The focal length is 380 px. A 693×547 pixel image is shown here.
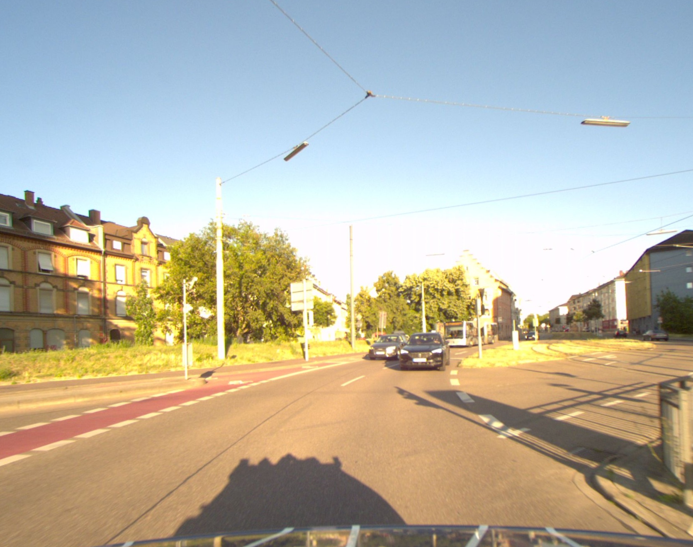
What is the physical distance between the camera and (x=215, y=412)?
318 inches

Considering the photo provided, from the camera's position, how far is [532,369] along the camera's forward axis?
1576 centimetres

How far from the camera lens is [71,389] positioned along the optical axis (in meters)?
11.6

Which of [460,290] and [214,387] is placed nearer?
[214,387]

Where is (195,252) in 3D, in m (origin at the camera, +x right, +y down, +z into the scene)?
(-11.86, -1.51, 31.01)

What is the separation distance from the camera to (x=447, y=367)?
680 inches

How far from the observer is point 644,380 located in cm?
1182

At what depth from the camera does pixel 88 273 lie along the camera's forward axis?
38.1 m

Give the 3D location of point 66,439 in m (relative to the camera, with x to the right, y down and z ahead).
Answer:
(-4.77, 2.82, 6.19)

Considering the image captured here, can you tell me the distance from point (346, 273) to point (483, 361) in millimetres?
16452

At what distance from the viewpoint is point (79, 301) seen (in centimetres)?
3684

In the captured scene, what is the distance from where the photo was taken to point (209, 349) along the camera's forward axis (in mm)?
20543

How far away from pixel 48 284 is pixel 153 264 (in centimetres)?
1105

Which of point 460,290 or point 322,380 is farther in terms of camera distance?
point 460,290

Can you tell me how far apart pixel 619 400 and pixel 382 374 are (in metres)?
8.36

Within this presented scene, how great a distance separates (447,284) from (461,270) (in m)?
5.81

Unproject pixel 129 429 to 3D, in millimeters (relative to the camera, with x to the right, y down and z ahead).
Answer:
(-3994, 2881, 6697)

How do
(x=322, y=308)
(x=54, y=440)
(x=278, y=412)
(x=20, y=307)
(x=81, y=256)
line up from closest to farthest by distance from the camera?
1. (x=54, y=440)
2. (x=278, y=412)
3. (x=20, y=307)
4. (x=81, y=256)
5. (x=322, y=308)

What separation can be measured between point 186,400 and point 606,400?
10.5 metres

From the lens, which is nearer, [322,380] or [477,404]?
[477,404]

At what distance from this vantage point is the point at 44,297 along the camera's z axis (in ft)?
113

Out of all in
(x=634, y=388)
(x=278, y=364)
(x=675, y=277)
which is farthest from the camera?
(x=675, y=277)

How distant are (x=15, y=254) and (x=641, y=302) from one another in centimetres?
9634
